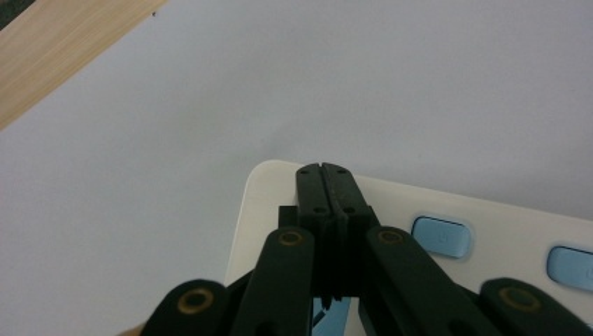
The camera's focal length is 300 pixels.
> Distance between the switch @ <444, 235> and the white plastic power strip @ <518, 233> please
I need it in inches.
approx. 0.9 in
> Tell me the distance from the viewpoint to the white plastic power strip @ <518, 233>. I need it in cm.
approx. 9.9 cm
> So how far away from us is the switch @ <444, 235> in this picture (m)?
approx. 0.102 m
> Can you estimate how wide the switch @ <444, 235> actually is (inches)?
approx. 0.4 in
